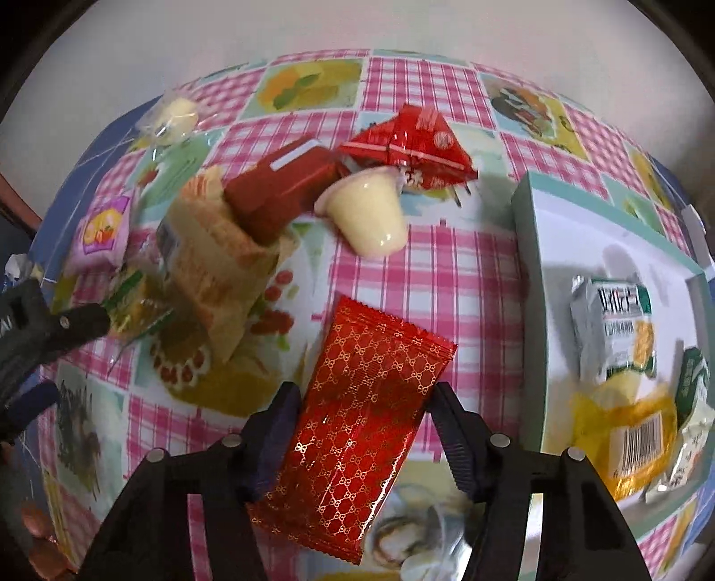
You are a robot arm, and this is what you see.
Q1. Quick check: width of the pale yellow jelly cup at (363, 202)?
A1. It's about 3.5 cm across.

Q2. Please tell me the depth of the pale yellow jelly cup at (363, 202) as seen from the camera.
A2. It's about 12.1 cm away.

